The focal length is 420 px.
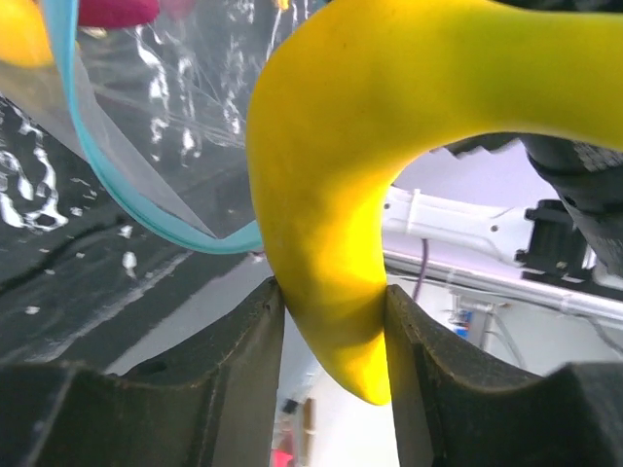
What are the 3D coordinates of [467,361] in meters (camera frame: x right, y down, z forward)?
(0.029, 0.023, 0.075)

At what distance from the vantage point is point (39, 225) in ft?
1.044

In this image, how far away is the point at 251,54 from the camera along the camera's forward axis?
1.643ft

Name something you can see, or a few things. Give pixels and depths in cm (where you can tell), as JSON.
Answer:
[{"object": "teal zipper", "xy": [121, 186]}, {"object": "banana", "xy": [403, 127], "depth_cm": 8.2}]

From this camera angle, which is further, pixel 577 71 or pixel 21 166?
pixel 21 166

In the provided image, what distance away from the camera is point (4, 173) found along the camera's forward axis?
29.0cm

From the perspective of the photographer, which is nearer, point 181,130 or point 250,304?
point 250,304

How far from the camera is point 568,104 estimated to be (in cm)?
6.7

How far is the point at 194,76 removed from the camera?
426 millimetres

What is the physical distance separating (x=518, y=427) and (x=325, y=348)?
9.9 cm

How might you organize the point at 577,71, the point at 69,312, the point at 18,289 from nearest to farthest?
the point at 577,71 < the point at 18,289 < the point at 69,312

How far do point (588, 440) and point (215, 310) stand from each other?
53.9 centimetres

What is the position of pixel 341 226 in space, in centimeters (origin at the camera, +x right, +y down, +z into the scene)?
(0.8, -0.2, 10.7)

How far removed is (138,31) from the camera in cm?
35.8

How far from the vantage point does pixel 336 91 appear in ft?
0.265

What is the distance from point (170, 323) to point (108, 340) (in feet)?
0.267

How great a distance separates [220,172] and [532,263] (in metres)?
0.361

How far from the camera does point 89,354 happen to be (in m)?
0.380
